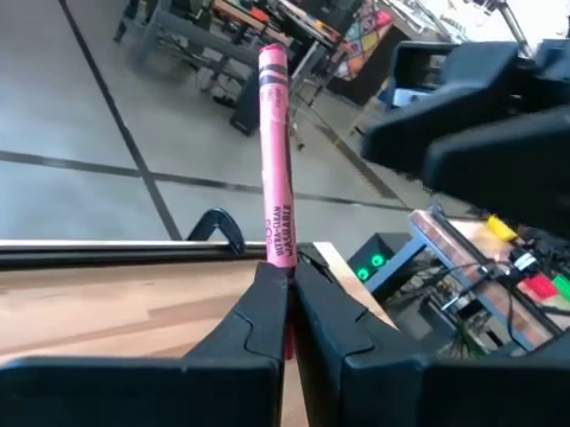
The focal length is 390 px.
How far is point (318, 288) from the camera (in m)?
0.09
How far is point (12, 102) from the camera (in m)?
2.08
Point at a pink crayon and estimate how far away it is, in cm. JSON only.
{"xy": [274, 155], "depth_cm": 9.7}
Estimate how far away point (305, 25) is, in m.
4.04
